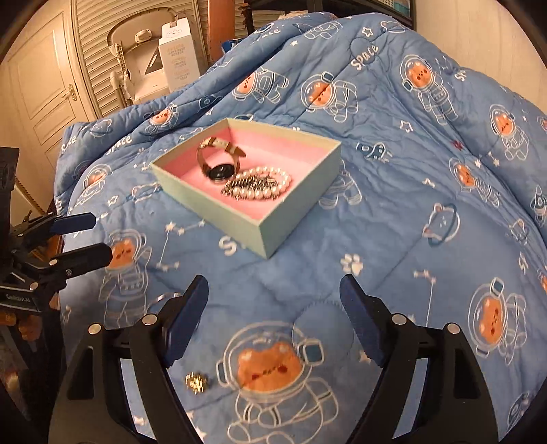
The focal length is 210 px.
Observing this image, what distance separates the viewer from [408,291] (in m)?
0.151

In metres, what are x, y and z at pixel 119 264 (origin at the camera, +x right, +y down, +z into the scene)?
(-0.172, 0.050, 0.186)

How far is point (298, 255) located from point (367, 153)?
0.212 meters

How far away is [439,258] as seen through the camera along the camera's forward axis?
0.160 metres

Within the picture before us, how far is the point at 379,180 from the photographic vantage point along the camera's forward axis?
24.6 centimetres

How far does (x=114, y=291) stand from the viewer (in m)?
0.164

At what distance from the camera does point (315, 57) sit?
285 millimetres

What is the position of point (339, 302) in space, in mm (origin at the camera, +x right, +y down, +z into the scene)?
(55, 67, 157)

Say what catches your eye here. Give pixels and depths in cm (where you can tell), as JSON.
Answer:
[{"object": "watch", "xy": [219, 164], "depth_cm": 28.9}, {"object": "door", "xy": [41, 85]}, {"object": "bracelet", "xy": [260, 186]}, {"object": "gold ring", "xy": [197, 382]}]

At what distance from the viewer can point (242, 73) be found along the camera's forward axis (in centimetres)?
37.1

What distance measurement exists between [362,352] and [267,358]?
0.073 m

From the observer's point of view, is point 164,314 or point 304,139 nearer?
point 164,314

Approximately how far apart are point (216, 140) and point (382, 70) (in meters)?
0.317

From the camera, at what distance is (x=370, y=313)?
73 millimetres

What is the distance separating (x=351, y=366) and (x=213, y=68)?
25.25 inches

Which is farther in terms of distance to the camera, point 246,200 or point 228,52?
point 228,52

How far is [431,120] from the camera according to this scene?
0.859 feet

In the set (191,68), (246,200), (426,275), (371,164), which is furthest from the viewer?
(191,68)
